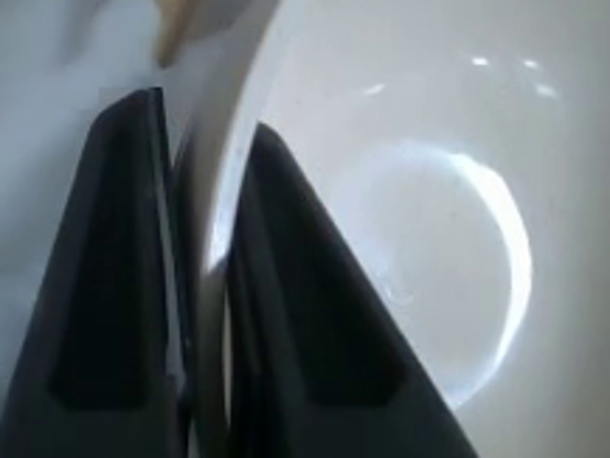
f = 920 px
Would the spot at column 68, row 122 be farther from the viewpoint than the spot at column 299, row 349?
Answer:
yes
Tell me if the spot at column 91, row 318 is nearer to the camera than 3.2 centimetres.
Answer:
no
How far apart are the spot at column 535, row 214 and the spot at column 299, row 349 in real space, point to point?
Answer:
approx. 11.5 centimetres
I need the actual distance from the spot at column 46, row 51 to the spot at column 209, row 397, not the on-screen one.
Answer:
approx. 26.6 centimetres
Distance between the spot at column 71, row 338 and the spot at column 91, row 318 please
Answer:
approx. 0.3 centimetres
